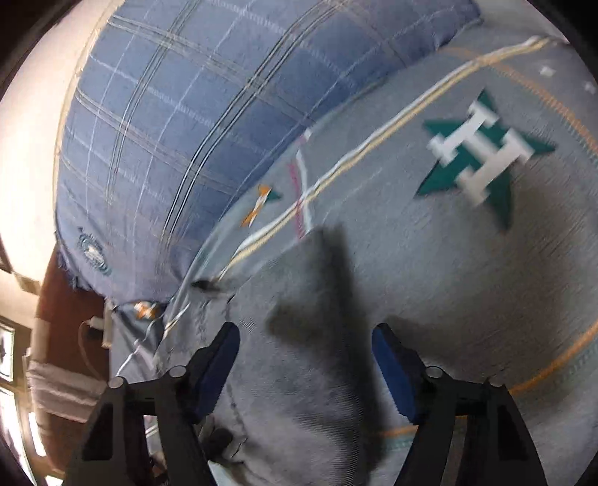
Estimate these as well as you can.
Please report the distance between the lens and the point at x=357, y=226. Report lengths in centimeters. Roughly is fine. roughly 14 centimeters
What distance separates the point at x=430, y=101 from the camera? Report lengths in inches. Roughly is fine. roughly 5 inches
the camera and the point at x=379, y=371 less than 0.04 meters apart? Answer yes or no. no
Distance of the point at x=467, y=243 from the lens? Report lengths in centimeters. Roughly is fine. roughly 8 centimeters
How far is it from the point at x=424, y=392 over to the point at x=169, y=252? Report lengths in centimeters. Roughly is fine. roughly 46 centimeters
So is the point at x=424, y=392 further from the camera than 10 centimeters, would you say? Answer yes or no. no
